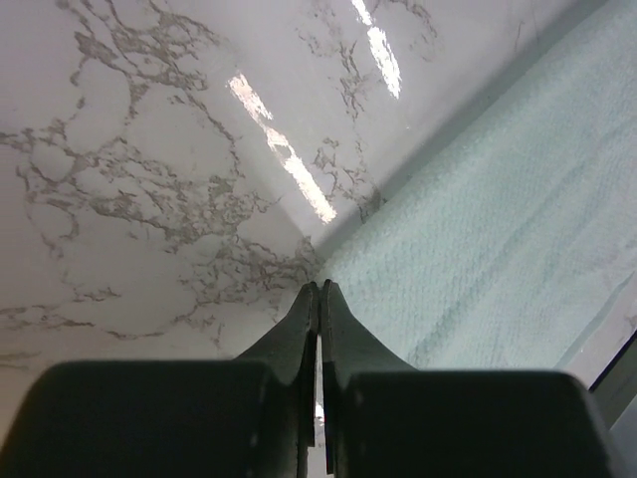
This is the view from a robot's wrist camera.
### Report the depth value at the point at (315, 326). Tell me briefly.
The depth of the point at (315, 326) is 101 mm.

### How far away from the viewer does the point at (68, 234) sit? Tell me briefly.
Relative to the camera, the point at (68, 234) sits at a depth of 109 mm.

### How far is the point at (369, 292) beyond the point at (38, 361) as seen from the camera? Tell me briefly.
The front-to-back separation from the point at (38, 361) back to the point at (369, 292) is 58 mm.

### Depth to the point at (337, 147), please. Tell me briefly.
The distance between the lens and the point at (337, 147) is 145 mm.

